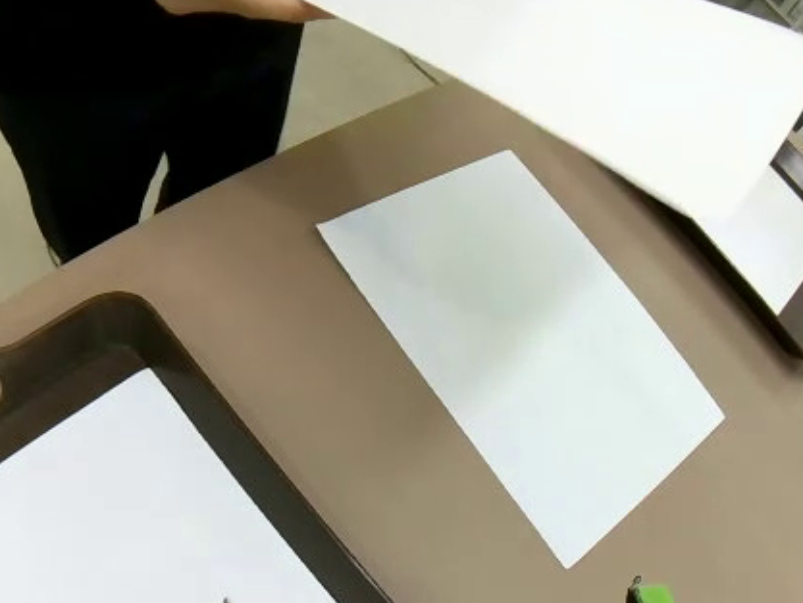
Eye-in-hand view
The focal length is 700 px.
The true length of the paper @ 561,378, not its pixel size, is 29 cm.
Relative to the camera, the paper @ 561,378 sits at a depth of 50 cm.
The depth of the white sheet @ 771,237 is 64 cm.
